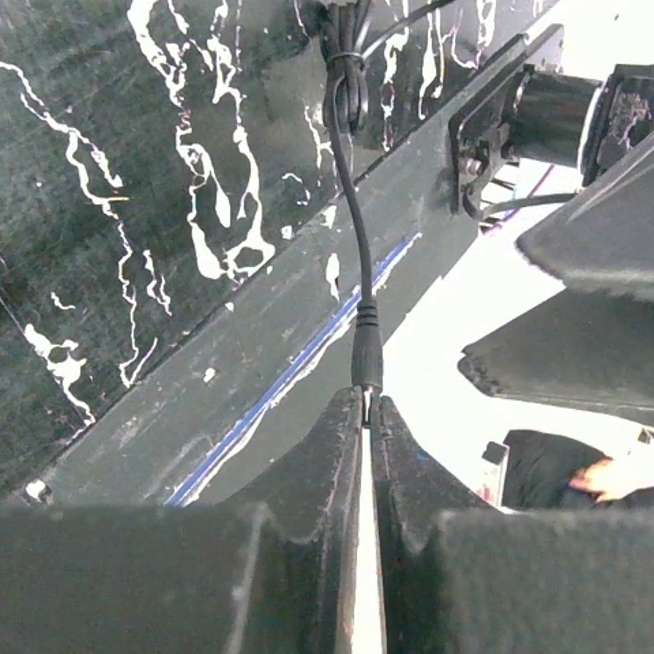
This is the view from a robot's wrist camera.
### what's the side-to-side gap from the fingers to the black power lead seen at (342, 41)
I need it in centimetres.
1.1 to the left

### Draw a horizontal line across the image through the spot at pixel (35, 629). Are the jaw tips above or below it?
above

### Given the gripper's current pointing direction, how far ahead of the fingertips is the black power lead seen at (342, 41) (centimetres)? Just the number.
16.7

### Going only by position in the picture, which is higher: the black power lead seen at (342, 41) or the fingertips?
the black power lead seen at (342, 41)

